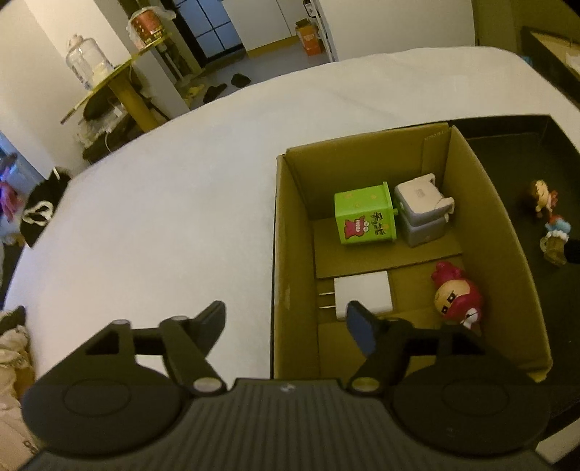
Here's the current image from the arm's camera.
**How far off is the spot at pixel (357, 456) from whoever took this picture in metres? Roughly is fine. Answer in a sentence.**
The spot at pixel (357, 456) has a depth from the camera of 0.04 m.

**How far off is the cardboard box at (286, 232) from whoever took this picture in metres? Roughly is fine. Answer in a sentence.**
The cardboard box at (286, 232) has a depth from the camera of 0.18 m.

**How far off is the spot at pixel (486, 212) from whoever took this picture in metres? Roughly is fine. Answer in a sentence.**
The spot at pixel (486, 212) has a depth from the camera of 0.15 m.

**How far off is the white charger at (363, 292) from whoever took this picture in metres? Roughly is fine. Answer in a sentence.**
The white charger at (363, 292) has a depth from the camera of 0.21 m.

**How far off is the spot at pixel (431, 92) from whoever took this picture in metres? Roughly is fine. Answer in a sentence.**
The spot at pixel (431, 92) has a depth from the camera of 0.36 m.

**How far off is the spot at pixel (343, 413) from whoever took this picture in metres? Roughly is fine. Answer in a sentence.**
The spot at pixel (343, 413) has a depth from the camera of 0.05 m.

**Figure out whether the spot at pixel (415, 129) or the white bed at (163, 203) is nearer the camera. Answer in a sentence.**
Of the white bed at (163, 203) and the spot at pixel (415, 129), the one in front from the camera's view is the spot at pixel (415, 129).

